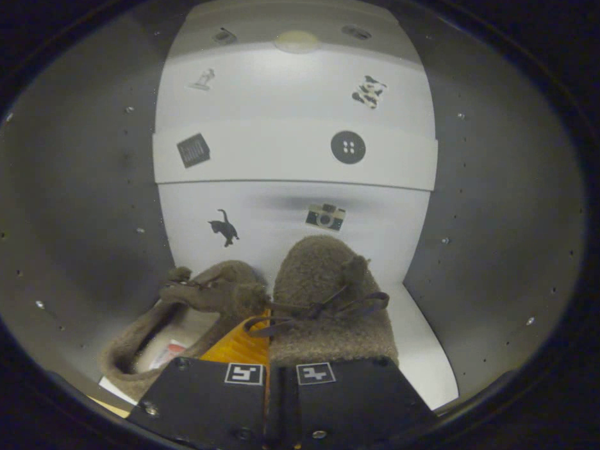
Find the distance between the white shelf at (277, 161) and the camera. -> Estimated at 218 millimetres.
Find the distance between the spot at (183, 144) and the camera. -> Estimated at 203 millimetres.
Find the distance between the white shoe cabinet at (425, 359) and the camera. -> Estimated at 152 millimetres.
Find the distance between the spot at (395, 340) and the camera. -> Estimated at 192 millimetres.
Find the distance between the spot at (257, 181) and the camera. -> Estimated at 226 millimetres.
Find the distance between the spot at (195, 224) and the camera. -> Estimated at 245 millimetres.
